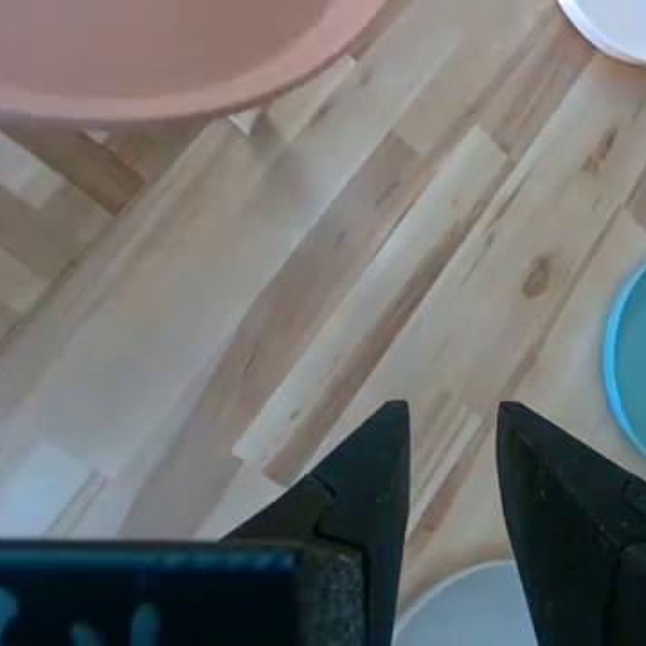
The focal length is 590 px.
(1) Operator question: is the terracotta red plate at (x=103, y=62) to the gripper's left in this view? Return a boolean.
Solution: True
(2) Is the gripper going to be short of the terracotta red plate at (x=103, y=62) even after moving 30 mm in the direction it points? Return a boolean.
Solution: True
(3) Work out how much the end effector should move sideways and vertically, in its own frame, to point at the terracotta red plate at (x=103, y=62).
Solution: Left 83 mm, then up 68 mm
